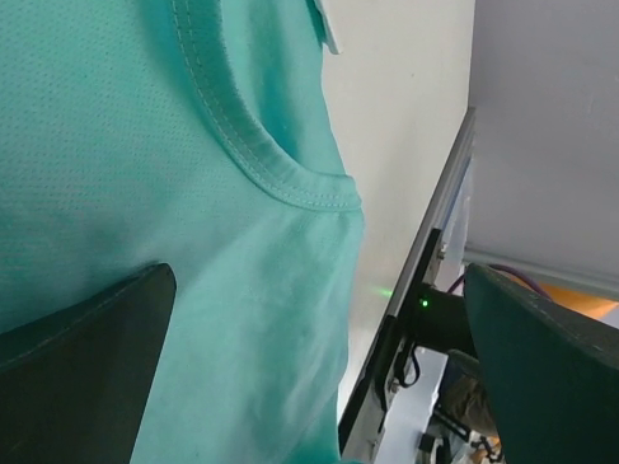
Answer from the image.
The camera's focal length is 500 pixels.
Estimate how far from the lens the collar at (252, 146) is.
a. 10.6 centimeters b. 17.1 centimeters
Answer: b
What's the 3D distance the spot at (41, 421) to the collar at (252, 146)?
a. 10.8 centimeters b. 20.0 centimeters
Answer: a
Checking: how far is the spot at (445, 332) from my camera right now?
a. 25.9 centimeters b. 50.6 centimeters
Answer: b
